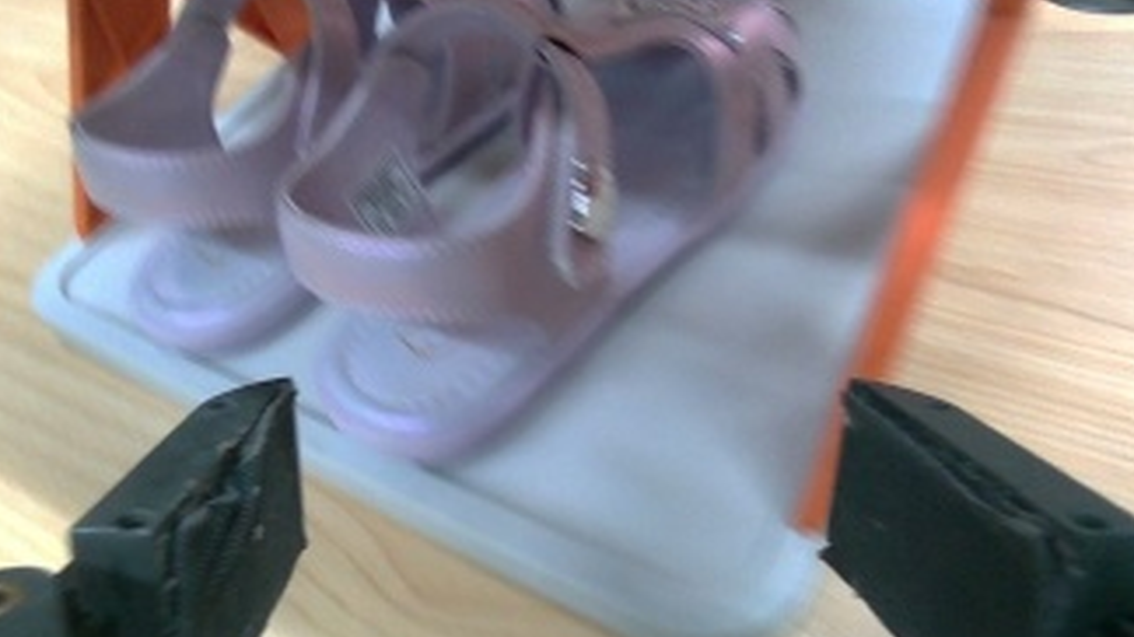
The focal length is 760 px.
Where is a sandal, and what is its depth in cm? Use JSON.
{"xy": [484, 229], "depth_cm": 14.8}
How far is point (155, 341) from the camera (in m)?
0.212
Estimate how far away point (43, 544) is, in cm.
19.0
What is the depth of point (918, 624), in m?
0.082
